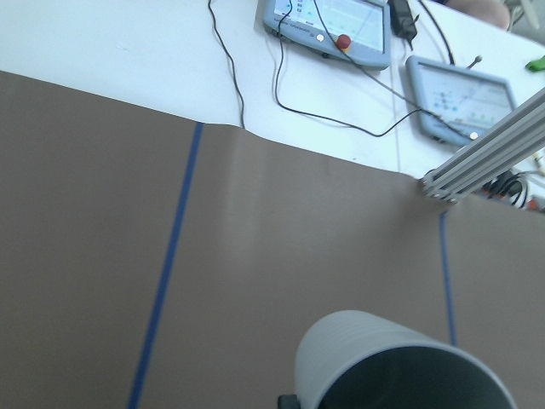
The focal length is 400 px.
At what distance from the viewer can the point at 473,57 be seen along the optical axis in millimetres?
1046

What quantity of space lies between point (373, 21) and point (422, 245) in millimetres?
589

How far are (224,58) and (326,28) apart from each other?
0.811ft

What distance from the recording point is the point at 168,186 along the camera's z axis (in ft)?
1.633

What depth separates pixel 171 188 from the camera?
0.498 m

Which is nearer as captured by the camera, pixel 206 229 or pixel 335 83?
pixel 206 229

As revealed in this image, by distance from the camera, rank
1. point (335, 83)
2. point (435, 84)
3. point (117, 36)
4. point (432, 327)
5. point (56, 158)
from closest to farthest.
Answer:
point (56, 158)
point (432, 327)
point (117, 36)
point (335, 83)
point (435, 84)

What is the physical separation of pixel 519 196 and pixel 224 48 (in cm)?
64.4

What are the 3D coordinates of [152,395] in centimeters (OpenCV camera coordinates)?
(-12.0, 18.9, 39.5)

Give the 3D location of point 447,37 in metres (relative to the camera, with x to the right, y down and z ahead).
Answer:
(0.462, -0.447, 1.045)

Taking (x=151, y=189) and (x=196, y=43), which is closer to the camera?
(x=151, y=189)

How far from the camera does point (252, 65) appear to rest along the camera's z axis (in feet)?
2.558

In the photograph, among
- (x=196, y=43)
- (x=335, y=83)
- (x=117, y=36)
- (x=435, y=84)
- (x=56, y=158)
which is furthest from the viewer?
(x=435, y=84)

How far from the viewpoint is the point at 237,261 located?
486 mm

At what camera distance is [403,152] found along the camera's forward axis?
2.673 ft

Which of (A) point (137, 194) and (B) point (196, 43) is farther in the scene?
(B) point (196, 43)

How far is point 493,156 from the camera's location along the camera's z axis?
0.528m

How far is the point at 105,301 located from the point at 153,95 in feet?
1.266

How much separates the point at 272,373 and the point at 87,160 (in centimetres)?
33.2

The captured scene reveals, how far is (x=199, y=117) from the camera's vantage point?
0.687 meters

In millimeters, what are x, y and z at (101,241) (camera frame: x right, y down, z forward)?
(-191, 39, 443)

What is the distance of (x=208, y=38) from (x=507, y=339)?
2.381 ft

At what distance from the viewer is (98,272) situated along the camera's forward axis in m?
0.428
